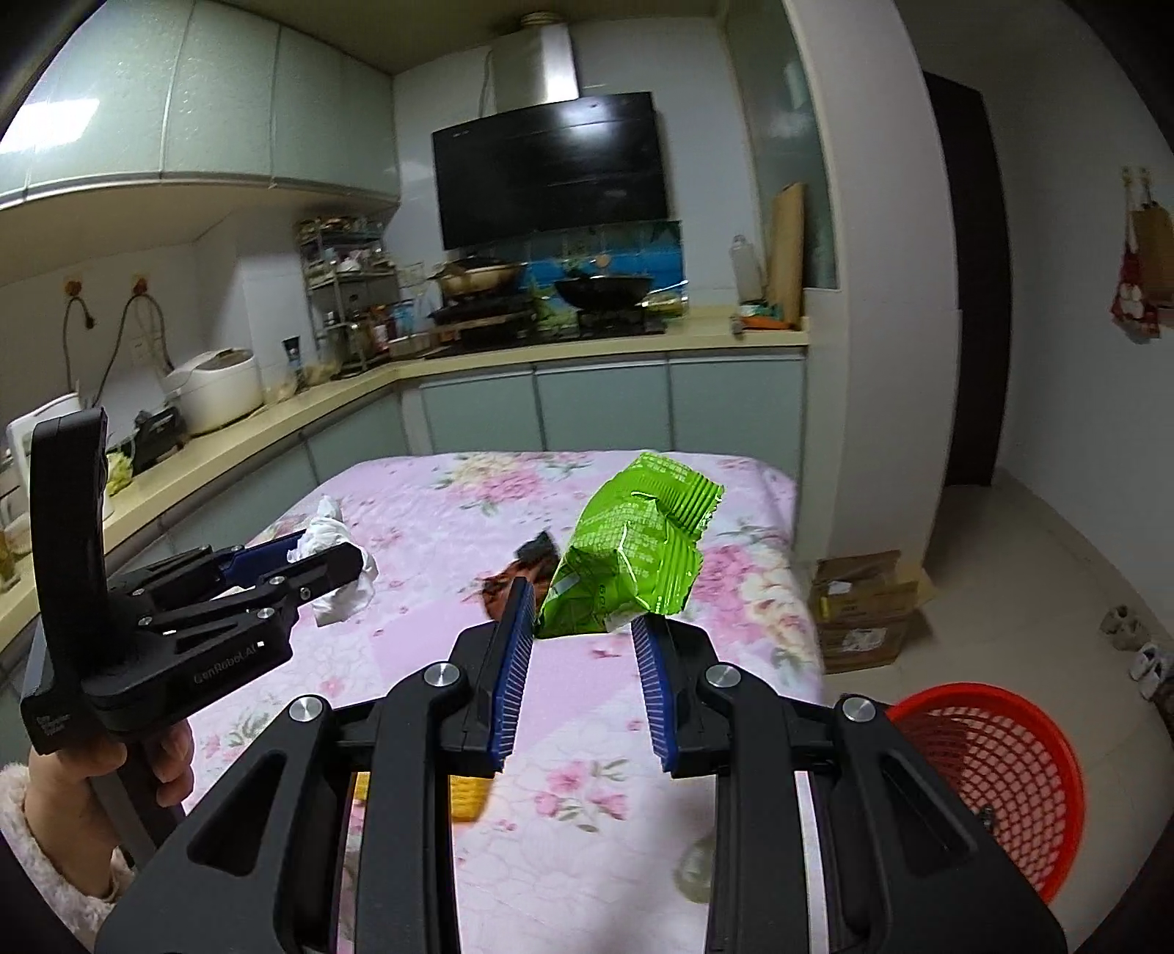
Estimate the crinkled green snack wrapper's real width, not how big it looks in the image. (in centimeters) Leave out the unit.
3.6

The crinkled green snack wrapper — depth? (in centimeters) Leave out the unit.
11.5

